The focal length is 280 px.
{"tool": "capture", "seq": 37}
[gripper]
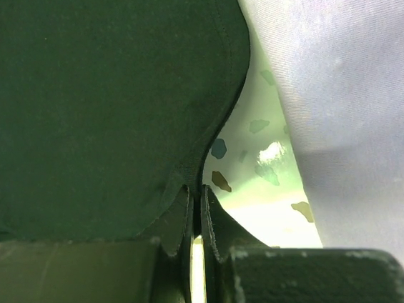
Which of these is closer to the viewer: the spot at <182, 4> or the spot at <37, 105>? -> the spot at <182, 4>
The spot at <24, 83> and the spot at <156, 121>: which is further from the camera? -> the spot at <24, 83>
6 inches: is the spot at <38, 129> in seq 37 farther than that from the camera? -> yes
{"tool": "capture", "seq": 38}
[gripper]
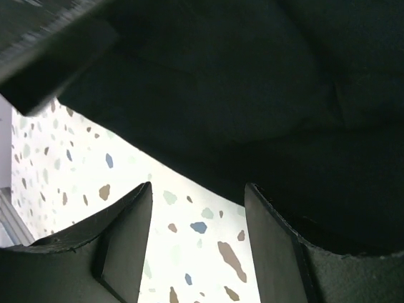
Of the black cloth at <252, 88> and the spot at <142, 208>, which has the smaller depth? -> the spot at <142, 208>
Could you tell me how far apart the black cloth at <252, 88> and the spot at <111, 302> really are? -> approximately 4.8 inches
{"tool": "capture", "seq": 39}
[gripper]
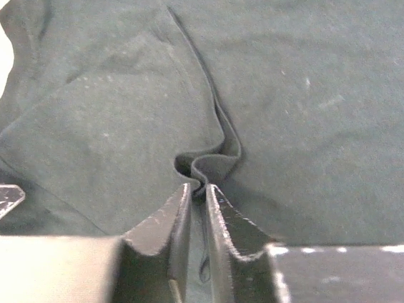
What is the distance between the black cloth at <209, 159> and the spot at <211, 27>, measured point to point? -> approximately 3.5 inches
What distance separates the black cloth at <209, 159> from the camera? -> approximately 7.2 inches
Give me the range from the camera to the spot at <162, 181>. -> approximately 8.2 inches
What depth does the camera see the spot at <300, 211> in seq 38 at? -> approximately 6.0 inches
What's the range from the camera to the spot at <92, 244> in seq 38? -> approximately 2.8 inches
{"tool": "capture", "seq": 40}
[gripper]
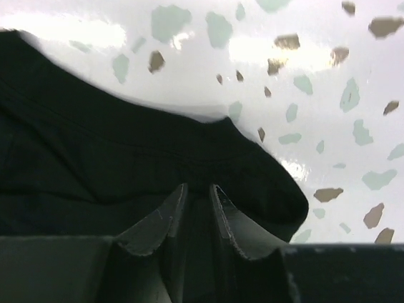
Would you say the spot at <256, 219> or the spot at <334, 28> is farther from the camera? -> the spot at <256, 219>
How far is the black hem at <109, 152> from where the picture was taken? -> approximately 7.1 inches
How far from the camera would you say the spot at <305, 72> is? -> approximately 6.6 inches
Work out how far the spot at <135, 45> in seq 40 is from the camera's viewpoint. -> approximately 6.4 inches
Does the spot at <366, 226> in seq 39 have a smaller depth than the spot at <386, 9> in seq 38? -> no
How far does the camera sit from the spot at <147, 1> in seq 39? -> approximately 8.2 inches
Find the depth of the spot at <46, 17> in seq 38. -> approximately 3.8 inches
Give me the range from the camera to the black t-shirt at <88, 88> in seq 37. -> approximately 9.5 inches
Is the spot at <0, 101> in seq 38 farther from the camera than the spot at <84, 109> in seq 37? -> yes
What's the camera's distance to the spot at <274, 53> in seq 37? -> approximately 5.0 inches
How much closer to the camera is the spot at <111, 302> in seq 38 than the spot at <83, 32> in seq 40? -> 3.1 inches
